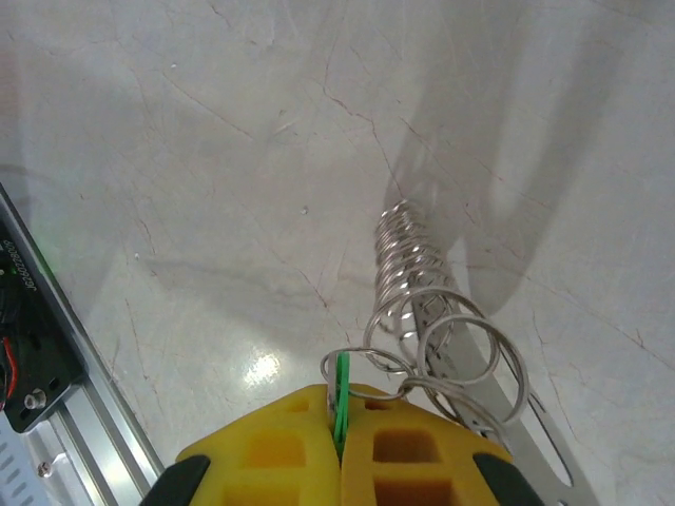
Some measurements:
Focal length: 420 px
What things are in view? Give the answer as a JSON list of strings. ["yellow gripper fingers", "thin green item", "metal rings", "coiled metal wire", "flat slotted metal piece", "black part with a red wire", "silver metal frame", "pale veined surface"]
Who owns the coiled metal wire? The photo can't show who owns it, so I can't tell.
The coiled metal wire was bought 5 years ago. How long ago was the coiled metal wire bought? 5 years ago
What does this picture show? Yellow gripper fingers are holding a thin green item beside metal rings and a coil of shiny wire, above a pale veined surface, with part of a metal frame at the left.
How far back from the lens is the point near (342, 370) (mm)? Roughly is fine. 81 millimetres
